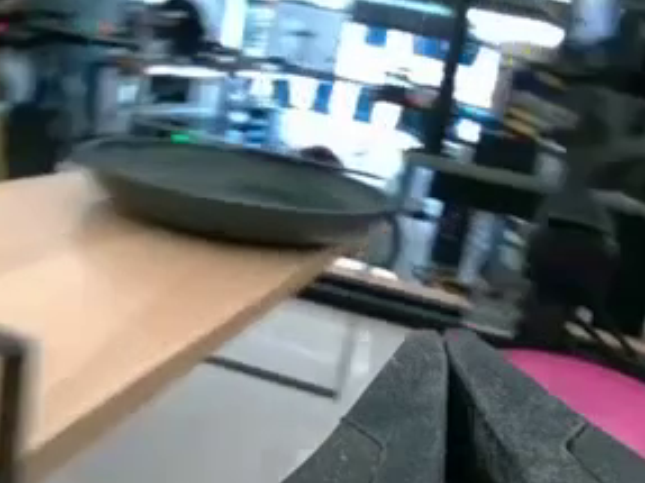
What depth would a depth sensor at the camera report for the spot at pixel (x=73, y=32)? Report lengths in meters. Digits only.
4.15
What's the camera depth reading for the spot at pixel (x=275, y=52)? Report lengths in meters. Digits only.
4.65
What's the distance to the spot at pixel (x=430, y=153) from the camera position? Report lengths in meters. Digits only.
1.15
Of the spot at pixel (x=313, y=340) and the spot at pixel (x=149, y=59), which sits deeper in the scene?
spot at pixel (x=149, y=59)
